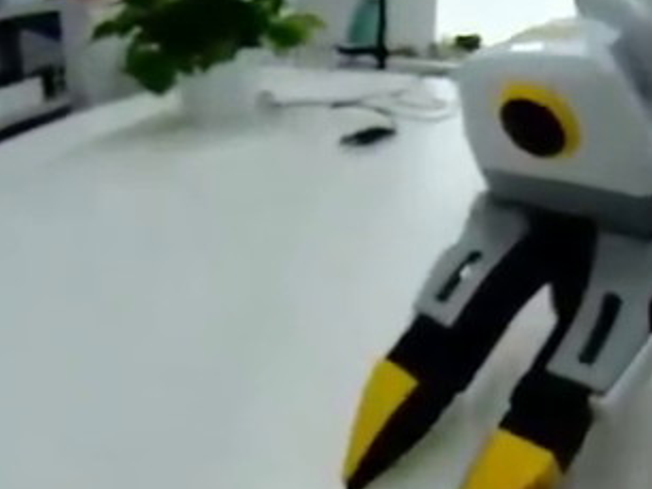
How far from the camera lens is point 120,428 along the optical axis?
0.17 m

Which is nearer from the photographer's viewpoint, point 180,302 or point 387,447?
point 387,447

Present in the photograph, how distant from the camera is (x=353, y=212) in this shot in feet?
1.26

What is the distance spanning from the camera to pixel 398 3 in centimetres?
461.0

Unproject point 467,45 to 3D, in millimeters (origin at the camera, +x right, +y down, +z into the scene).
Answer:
(1267, -1892, 3812)

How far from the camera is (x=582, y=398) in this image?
0.12 meters

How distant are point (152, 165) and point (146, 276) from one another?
284 mm

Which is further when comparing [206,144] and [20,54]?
[20,54]

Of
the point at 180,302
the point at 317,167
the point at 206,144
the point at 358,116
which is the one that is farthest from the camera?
the point at 358,116

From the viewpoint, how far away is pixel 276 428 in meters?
0.17

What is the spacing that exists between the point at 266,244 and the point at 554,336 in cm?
22.7

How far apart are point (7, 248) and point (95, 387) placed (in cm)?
23.6

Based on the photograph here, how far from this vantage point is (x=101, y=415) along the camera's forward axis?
17.6cm

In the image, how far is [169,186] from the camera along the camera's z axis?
450 mm

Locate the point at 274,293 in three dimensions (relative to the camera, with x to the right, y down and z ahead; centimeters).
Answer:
(-3.0, 2.9, 26.7)

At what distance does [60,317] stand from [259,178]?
0.864ft

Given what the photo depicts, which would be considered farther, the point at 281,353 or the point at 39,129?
the point at 39,129

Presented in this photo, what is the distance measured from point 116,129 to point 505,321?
80.3cm

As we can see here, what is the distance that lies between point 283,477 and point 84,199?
39.4 centimetres

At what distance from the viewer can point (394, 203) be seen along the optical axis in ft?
1.33

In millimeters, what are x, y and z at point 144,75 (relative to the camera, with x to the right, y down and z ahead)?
(-285, -285, 662)

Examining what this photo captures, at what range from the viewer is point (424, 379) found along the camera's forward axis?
15.3 cm

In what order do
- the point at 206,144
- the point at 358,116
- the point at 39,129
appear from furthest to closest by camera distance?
the point at 39,129, the point at 358,116, the point at 206,144
